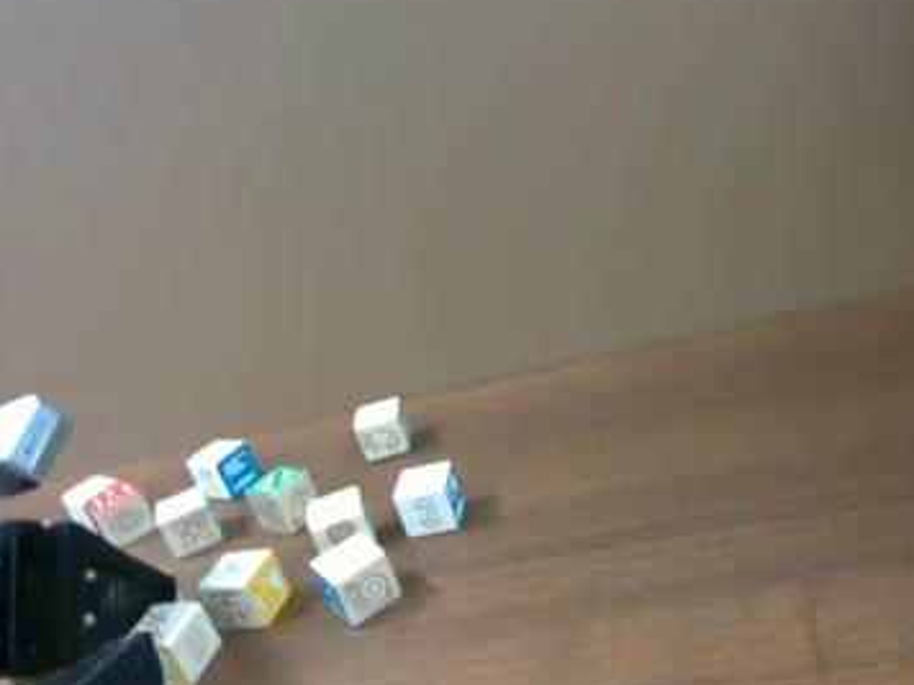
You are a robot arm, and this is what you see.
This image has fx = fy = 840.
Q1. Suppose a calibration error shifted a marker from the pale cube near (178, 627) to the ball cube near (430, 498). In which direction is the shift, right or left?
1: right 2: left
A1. 1

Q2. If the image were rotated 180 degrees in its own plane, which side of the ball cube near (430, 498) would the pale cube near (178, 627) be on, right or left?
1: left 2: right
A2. 2

